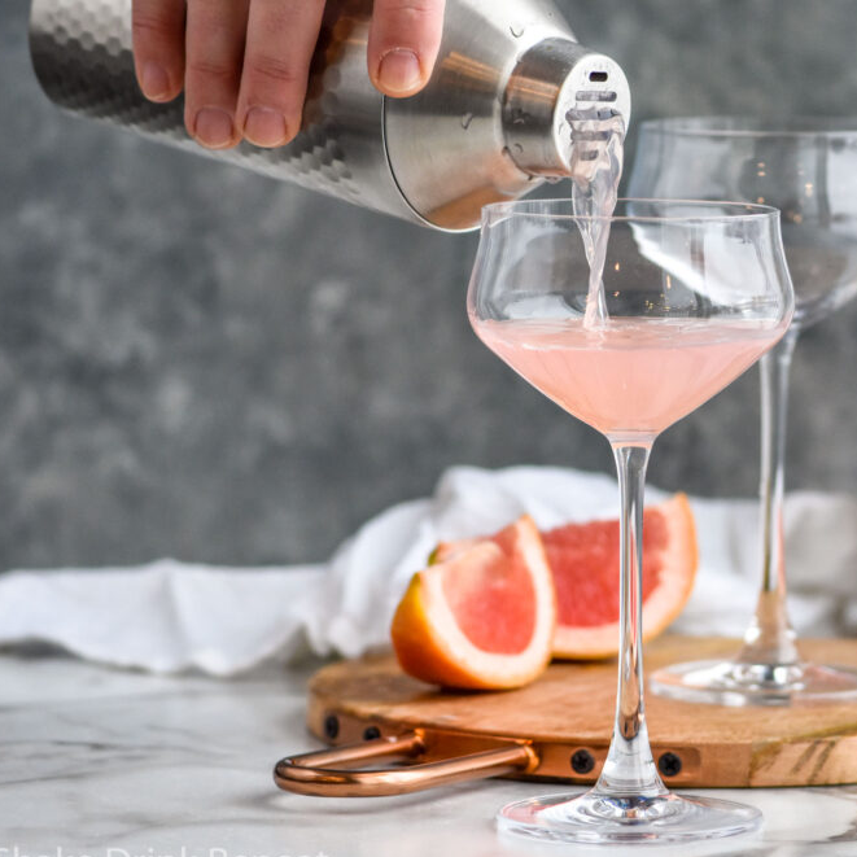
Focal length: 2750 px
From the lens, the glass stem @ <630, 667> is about 31.2 inches away.
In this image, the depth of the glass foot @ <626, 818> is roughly 31.1 inches.
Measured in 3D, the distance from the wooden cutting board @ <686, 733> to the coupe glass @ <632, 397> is 5.3 inches.
